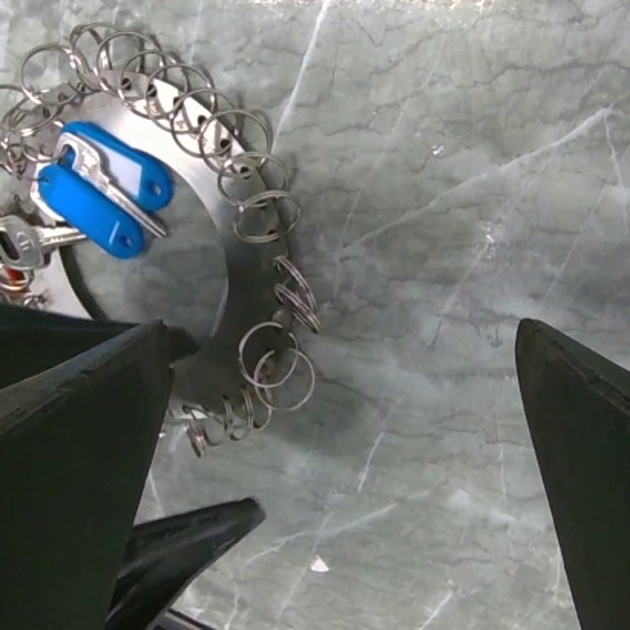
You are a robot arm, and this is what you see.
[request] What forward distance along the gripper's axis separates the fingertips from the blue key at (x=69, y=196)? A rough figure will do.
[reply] 8 centimetres
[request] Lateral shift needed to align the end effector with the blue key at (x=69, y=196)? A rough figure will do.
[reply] Left by 11 centimetres
